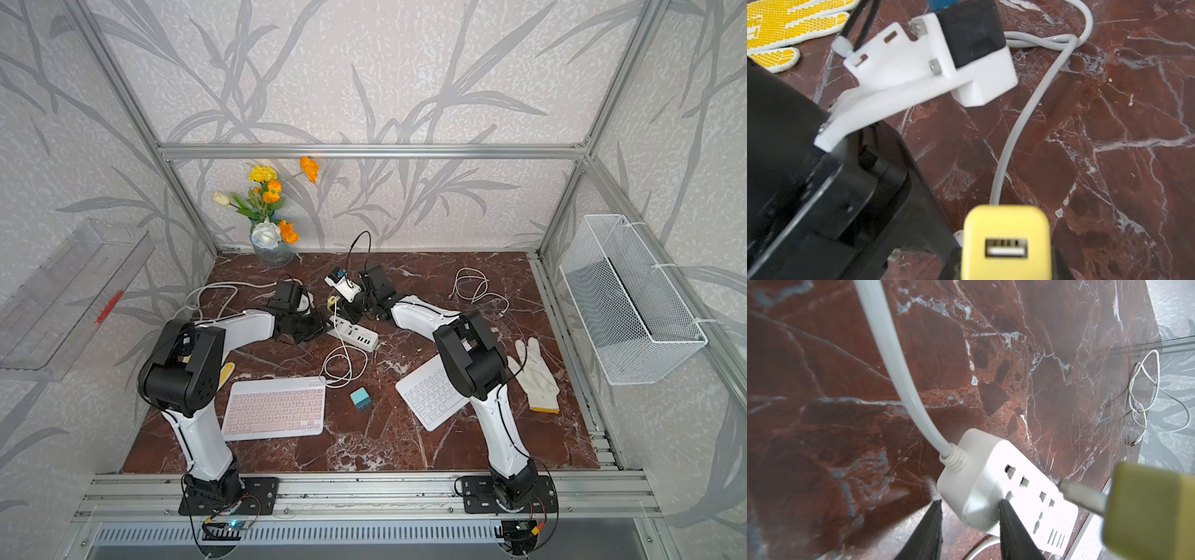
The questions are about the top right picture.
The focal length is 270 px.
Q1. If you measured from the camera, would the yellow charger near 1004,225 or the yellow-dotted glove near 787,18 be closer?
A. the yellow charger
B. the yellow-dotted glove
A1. A

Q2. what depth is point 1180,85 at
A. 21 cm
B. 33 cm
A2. A

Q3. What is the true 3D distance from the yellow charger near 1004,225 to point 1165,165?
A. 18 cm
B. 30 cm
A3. A

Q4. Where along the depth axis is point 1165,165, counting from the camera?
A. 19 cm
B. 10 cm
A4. A

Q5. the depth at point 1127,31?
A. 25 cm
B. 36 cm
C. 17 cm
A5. A

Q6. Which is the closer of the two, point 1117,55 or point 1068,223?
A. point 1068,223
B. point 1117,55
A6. A

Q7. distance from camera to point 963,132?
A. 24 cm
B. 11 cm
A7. A

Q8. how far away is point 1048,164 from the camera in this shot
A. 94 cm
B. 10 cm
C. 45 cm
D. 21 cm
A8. D

